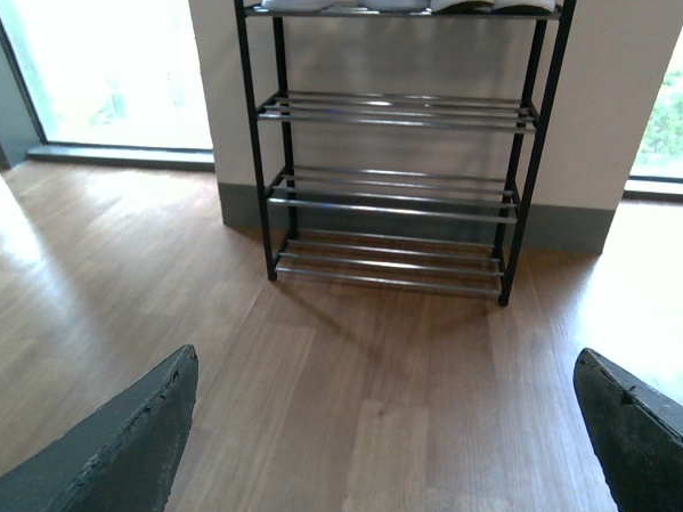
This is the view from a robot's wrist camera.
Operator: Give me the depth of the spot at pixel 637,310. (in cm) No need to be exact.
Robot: 90 cm.
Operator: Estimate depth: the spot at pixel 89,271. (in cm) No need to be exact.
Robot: 103 cm.
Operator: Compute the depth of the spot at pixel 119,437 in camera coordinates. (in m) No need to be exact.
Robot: 0.07 m.
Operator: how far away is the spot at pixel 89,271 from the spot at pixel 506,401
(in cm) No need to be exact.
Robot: 91 cm.
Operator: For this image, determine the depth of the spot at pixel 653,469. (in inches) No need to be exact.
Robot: 3 in.
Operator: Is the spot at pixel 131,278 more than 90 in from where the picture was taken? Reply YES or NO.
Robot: NO.
